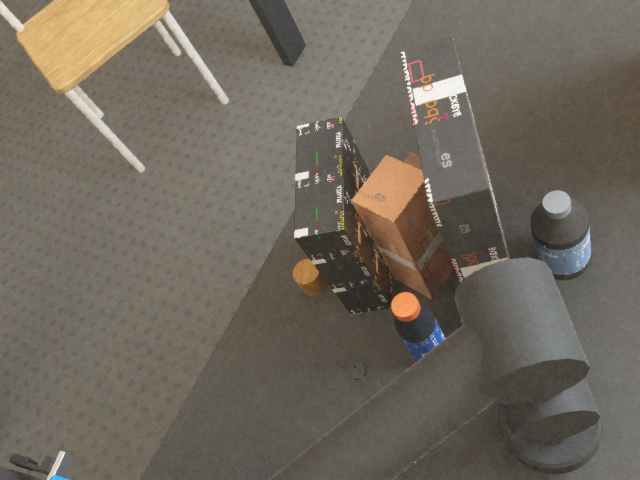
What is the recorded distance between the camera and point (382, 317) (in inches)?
38.38

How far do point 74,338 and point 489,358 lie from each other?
6.464 ft

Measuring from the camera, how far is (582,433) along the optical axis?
0.788 meters

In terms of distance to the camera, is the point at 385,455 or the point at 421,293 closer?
the point at 385,455

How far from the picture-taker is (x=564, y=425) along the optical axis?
2.271 feet

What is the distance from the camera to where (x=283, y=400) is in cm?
96.4

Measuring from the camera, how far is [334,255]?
0.855 metres

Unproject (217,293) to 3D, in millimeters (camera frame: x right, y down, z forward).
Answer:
(-308, 161, 2215)

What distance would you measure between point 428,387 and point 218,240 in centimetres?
176.8

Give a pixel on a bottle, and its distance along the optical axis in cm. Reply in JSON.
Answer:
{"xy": [562, 235], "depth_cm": 83.5}

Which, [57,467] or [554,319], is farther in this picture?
[57,467]

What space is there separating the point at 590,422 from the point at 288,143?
1822 millimetres

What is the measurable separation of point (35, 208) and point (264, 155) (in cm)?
90.0

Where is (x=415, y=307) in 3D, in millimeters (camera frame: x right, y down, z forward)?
(105, 74, 810)

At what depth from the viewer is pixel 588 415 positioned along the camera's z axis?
67.9 centimetres

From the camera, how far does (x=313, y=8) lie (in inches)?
106.36

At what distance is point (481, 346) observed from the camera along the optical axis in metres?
0.589

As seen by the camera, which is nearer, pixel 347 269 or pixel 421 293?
pixel 347 269
